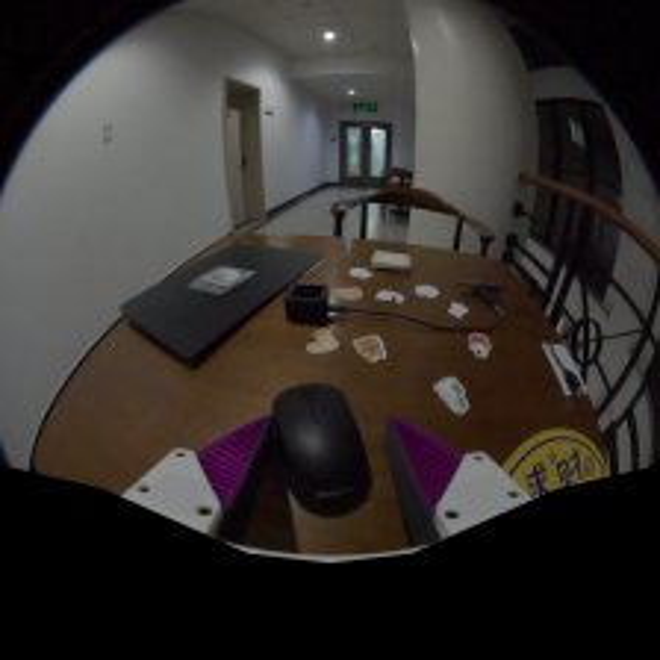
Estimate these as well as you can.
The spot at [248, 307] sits 33 cm from the camera.
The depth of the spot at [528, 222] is 112 cm.
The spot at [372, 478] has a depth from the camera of 17 cm.
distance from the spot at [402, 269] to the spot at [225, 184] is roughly 281 cm
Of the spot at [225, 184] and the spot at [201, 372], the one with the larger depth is the spot at [225, 184].
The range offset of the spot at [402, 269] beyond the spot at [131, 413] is 23 cm.
